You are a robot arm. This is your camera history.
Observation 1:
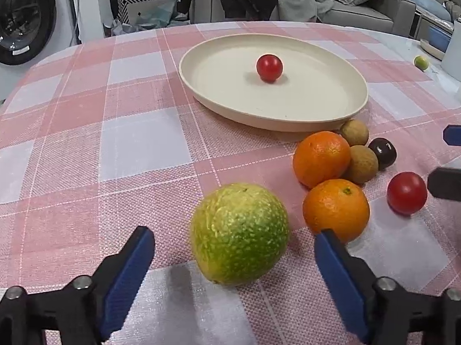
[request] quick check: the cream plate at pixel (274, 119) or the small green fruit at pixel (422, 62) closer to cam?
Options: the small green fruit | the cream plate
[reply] the cream plate
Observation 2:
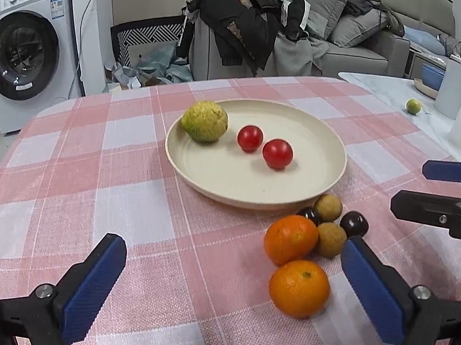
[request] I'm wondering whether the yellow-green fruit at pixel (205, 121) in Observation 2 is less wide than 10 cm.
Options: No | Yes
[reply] Yes
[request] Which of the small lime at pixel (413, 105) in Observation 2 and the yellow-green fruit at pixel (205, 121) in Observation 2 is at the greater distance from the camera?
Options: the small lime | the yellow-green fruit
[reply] the small lime
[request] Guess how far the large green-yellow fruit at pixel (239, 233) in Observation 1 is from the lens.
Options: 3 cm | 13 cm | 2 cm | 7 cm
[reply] 13 cm
